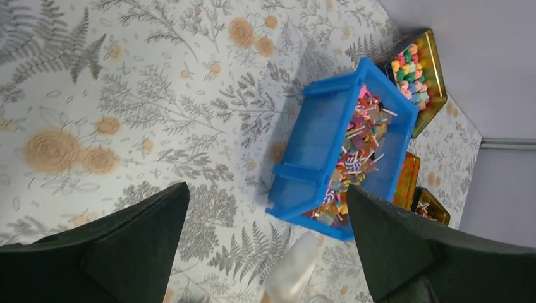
fingers to the blue rectangular plastic bin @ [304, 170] how far
8.4 inches
